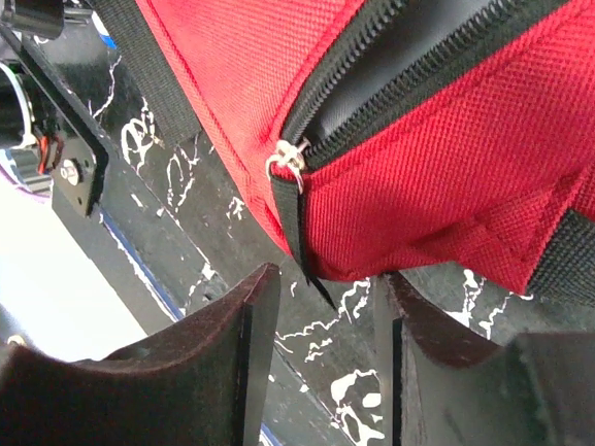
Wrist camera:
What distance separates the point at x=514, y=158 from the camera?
approx. 0.086 m
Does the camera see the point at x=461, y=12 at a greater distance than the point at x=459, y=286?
no
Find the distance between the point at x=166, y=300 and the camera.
approx. 0.333 m
